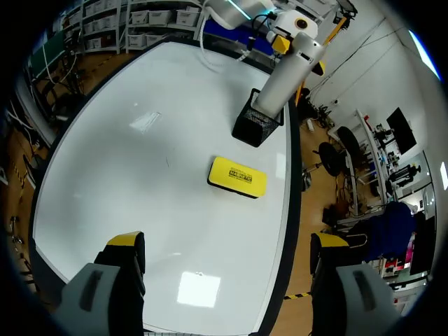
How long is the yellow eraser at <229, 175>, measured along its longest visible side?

11.0 cm

